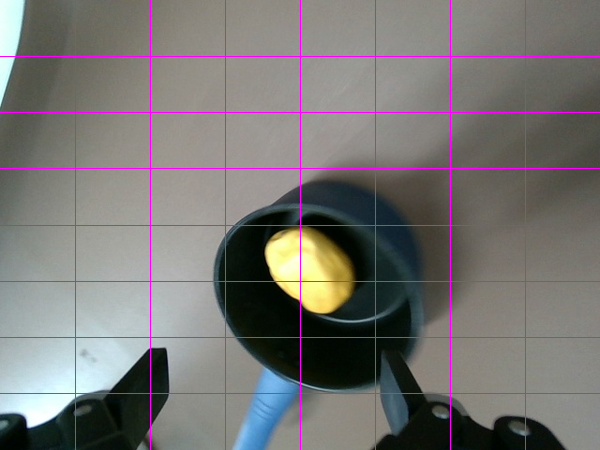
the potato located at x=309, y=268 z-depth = 30.7 centimeters
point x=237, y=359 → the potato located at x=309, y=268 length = 22.7 centimeters
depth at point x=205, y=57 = 32.5 centimeters
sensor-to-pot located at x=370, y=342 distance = 33.6 centimeters
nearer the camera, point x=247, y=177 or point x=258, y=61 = point x=258, y=61
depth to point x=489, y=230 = 29.1 centimeters
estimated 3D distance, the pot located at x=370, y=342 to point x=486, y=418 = 15.0 centimeters
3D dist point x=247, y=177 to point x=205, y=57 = 11.4 centimeters
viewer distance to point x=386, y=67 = 27.4 centimeters
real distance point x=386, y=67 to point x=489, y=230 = 15.2 centimeters
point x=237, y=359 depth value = 46.6 centimeters
